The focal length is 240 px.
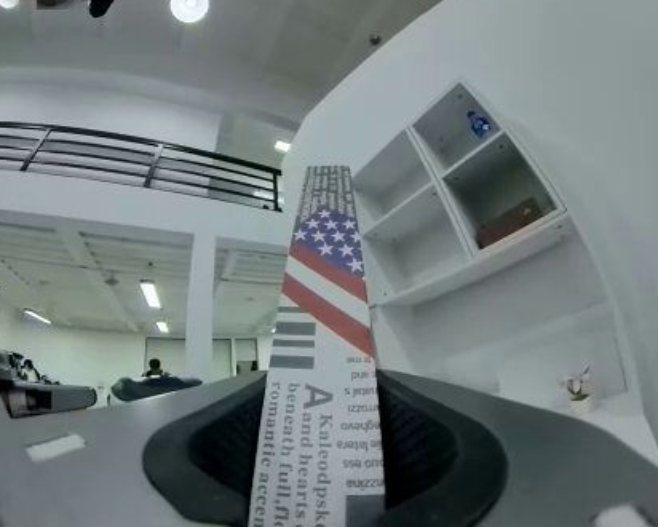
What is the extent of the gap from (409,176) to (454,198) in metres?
0.483

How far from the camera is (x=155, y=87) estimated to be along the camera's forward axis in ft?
9.284

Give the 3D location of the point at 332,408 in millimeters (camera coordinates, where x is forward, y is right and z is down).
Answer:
(89, 2, 58)

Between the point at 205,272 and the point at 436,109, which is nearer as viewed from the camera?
the point at 436,109

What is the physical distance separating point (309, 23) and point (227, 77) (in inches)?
68.16

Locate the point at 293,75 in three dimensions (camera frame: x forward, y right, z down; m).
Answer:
(3.913, -0.697, -3.653)

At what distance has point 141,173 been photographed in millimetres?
2400

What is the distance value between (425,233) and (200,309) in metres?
1.949

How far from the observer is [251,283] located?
389.3cm

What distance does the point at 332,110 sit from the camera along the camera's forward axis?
2.136 m

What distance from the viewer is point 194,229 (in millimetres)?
2248

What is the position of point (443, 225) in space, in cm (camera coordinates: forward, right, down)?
(102.5, 51.7, -16.5)

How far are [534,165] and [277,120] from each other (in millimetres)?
4297

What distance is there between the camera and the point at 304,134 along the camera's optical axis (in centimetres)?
270.0

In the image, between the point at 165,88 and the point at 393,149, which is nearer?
the point at 393,149

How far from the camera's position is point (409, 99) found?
1.285 meters

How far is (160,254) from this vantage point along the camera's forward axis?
2.967 metres

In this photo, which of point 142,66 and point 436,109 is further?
point 142,66

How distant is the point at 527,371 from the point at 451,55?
160.2 cm

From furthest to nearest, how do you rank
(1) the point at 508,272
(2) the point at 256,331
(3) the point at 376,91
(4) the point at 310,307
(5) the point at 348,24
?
1. (2) the point at 256,331
2. (5) the point at 348,24
3. (3) the point at 376,91
4. (1) the point at 508,272
5. (4) the point at 310,307

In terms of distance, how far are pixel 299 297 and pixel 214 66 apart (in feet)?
17.013

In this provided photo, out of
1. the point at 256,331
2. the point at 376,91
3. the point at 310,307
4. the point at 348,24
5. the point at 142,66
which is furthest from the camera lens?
the point at 256,331

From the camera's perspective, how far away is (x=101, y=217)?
1.796 metres
